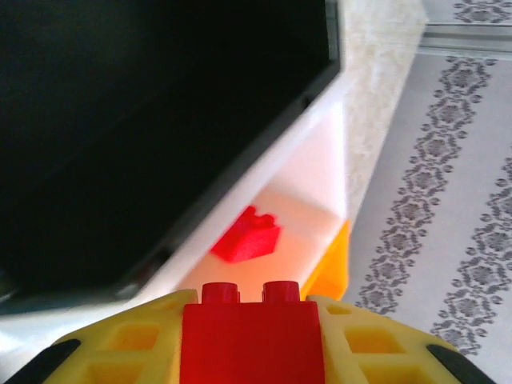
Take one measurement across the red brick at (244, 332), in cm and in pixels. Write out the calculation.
True size ≈ 3.1 cm
Edge pixels: (182, 332), (320, 332)
Size in pixels = 320 - 182 = 138 px
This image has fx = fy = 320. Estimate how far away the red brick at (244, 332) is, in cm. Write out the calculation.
Distance from the camera = focal length · true size / size in pixels = 320 · 3.1 / 138 = 7.2 cm
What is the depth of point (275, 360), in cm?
6.9
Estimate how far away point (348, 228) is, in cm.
25.4
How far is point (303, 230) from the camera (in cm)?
23.5
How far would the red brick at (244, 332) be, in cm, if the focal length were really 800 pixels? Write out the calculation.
Distance from the camera = focal length · true size / size in pixels = 800 · 3.1 / 138 = 18.0 cm
